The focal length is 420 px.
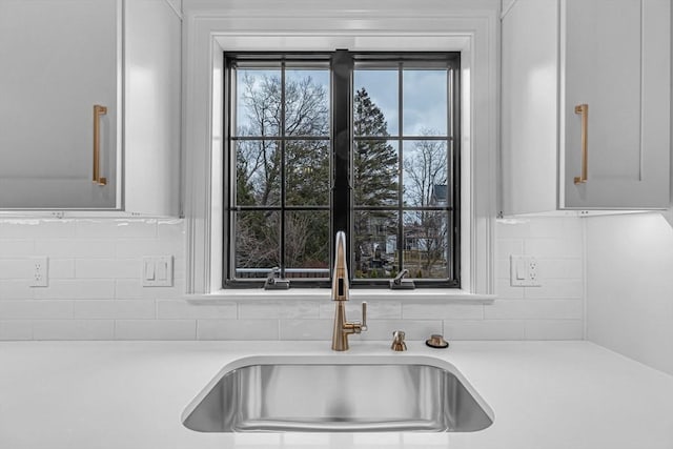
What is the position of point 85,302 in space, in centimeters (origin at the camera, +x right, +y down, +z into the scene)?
(-98, 30, 163)

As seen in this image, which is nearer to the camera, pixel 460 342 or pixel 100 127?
pixel 100 127

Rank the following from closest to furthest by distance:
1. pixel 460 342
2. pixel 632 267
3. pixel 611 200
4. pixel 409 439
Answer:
pixel 409 439 < pixel 611 200 < pixel 632 267 < pixel 460 342

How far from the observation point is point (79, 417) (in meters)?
0.95

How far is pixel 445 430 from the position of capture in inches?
52.6

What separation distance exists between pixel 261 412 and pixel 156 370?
38cm

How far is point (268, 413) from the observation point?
1.42 metres

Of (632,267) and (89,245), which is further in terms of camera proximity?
(89,245)

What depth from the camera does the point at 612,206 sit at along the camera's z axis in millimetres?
1153

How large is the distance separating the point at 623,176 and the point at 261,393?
4.27 feet

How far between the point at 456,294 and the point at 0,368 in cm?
157

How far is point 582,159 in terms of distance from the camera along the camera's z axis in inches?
44.8

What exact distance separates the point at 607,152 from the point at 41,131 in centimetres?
160

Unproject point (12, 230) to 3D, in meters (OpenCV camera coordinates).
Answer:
(-1.26, 0.02, 1.62)

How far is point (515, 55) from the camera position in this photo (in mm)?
1478

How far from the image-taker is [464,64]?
175 cm

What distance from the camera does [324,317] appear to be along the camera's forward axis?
162 cm

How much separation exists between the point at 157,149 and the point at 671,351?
5.73 feet

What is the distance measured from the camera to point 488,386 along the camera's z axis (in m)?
1.16

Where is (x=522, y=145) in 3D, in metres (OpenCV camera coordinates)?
(0.63, -0.27, 1.42)

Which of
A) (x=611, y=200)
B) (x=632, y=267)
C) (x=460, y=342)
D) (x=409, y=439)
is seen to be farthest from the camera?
(x=460, y=342)

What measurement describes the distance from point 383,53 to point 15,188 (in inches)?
56.9

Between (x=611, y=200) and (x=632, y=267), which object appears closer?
(x=611, y=200)
